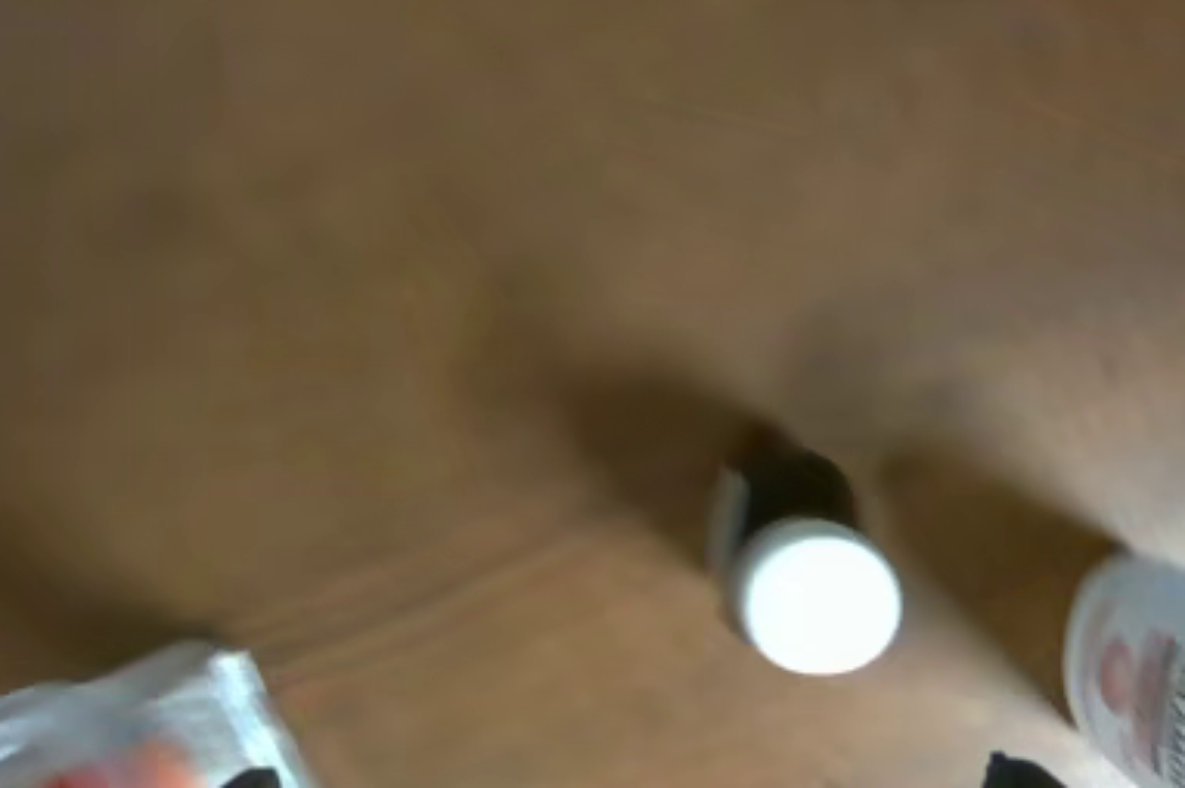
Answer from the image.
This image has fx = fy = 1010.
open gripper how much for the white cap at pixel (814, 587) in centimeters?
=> 3.4
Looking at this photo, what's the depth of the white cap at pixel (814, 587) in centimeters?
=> 20.4
